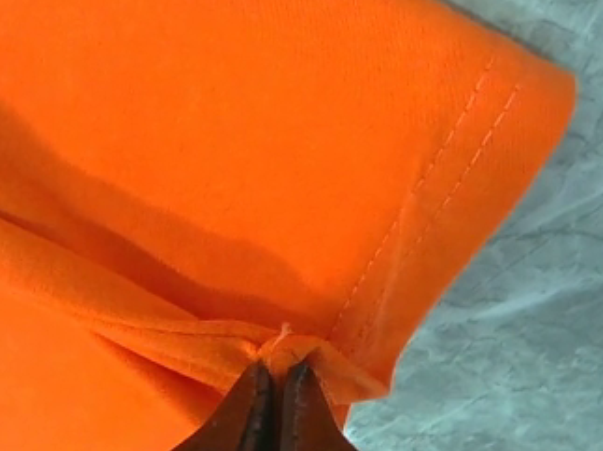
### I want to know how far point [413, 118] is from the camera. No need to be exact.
15 cm

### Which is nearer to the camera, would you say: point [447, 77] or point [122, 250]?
Point [447, 77]

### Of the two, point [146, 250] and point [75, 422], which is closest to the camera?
Point [146, 250]

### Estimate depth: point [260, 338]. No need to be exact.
17 cm

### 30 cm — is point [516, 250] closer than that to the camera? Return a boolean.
True

